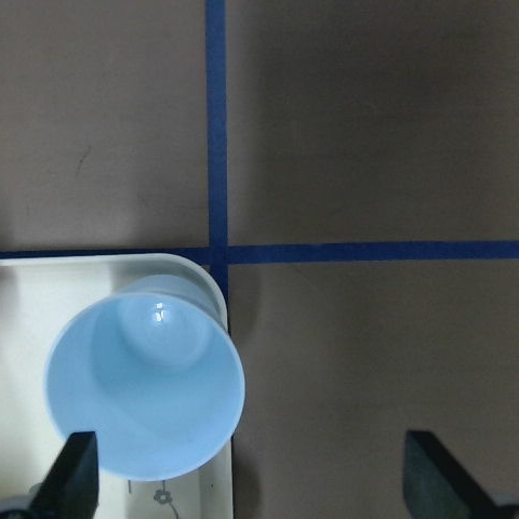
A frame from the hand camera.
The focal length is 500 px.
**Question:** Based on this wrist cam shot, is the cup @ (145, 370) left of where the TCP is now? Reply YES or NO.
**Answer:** YES

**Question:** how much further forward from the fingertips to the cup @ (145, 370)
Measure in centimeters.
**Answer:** 10.7

